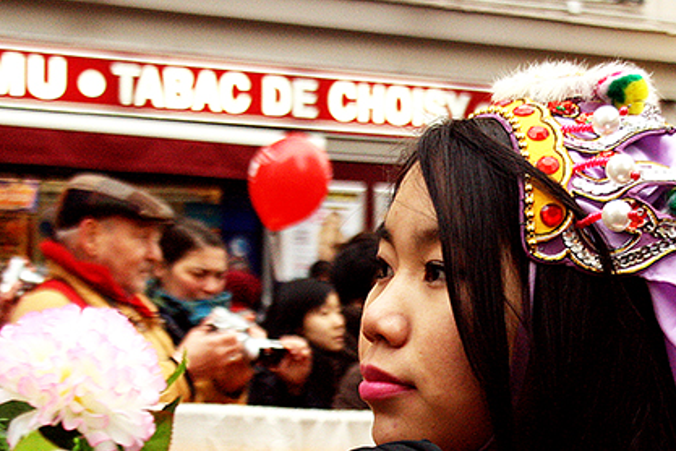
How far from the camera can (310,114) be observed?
1376 cm

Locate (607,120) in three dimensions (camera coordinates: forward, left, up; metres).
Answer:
(1.69, -0.33, 0.13)

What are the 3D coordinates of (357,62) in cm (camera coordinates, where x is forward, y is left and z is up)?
(1418, -21, 164)

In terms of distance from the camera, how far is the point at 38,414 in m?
1.07

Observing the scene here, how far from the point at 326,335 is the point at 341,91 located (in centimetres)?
888

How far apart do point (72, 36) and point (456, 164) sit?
11.8 metres

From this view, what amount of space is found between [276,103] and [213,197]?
1.16 metres

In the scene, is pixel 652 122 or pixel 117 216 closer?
pixel 652 122

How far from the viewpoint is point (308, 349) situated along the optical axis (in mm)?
5104

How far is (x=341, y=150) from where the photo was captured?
13.9 m

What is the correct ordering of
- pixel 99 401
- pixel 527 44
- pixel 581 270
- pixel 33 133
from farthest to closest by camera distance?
pixel 527 44 → pixel 33 133 → pixel 581 270 → pixel 99 401

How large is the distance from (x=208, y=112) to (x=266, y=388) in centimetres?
819

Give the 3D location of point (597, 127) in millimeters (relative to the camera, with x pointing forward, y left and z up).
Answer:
(1690, -320, 122)

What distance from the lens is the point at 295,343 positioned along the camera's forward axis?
15.7 ft

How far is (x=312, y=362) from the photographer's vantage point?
17.0ft

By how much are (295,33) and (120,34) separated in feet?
5.78

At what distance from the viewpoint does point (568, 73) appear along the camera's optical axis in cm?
181

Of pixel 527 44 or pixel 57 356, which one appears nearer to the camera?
pixel 57 356

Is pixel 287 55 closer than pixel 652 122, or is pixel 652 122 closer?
pixel 652 122

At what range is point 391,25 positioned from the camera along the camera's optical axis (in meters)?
14.2

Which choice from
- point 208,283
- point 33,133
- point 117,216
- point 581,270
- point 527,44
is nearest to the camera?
point 581,270

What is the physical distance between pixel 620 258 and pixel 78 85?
11.6 metres

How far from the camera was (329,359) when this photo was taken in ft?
17.1
